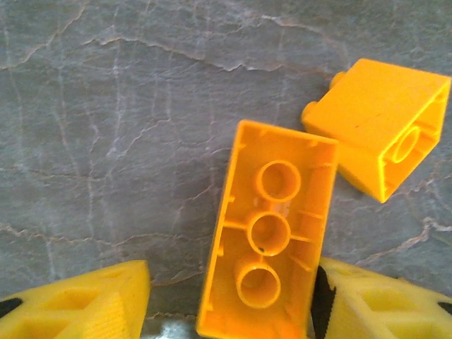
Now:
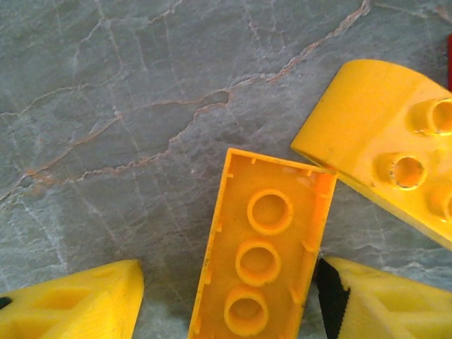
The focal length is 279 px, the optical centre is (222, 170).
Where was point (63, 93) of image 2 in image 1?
[159, 238]
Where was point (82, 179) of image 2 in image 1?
[153, 318]
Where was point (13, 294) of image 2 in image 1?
on the gripper
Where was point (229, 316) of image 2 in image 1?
moved
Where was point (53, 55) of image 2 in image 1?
[160, 203]
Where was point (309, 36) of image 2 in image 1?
[376, 246]
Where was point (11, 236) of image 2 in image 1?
out of view
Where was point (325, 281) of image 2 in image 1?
on the gripper
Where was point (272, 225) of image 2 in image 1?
moved
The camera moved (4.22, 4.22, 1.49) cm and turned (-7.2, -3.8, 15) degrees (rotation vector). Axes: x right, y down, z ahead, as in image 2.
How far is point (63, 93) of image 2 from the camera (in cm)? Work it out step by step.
Same point in image 1: (159, 238)
Lens distortion: small
Corrected for the turn = (159, 238) rotated by (7.2, 3.8, -15) degrees = (194, 213)
Shift in x = 194 - 63 = 131 px
Pixels from centre = 194 - 222 = -28 px
Depth = (focal length · move right - pixels from centre · move ahead) / shift = (279 · 4.22 - (-28) · 1.49) / 131 = (1177.38 - (-41.72)) / 131 = 1219.1 / 131 = 9.3 cm
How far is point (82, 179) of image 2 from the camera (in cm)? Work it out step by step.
Same point in image 1: (153, 318)
Lens distortion: small
Corrected for the turn = (153, 318) rotated by (7.2, 3.8, -15) degrees = (209, 284)
Shift in x = 209 - 82 = 127 px
Pixels from centre = 209 - 222 = -13 px
Depth = (focal length · move right - pixels from centre · move ahead) / shift = (279 · 4.22 - (-13) · 1.49) / 127 = (1177.38 - (-19.37)) / 127 = 1196.75 / 127 = 9.4 cm
